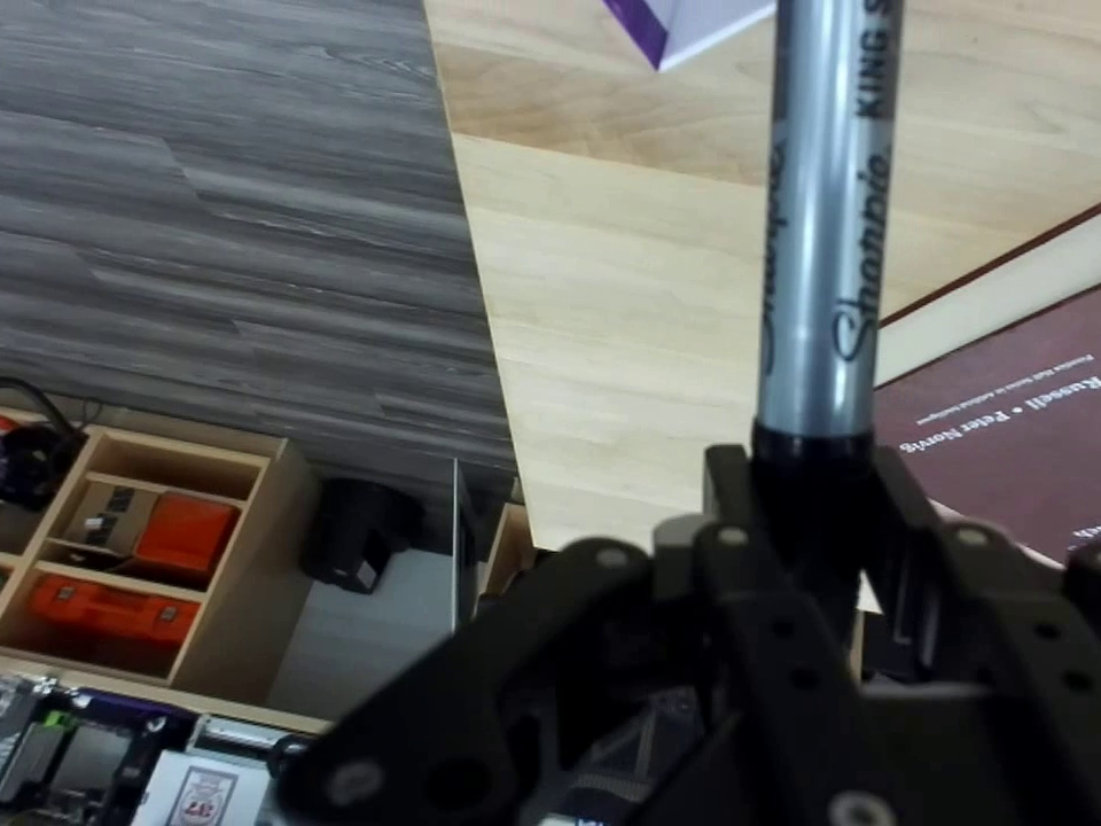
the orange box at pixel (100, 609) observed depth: 3384 millimeters
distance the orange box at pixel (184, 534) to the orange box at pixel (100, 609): 431 millimeters
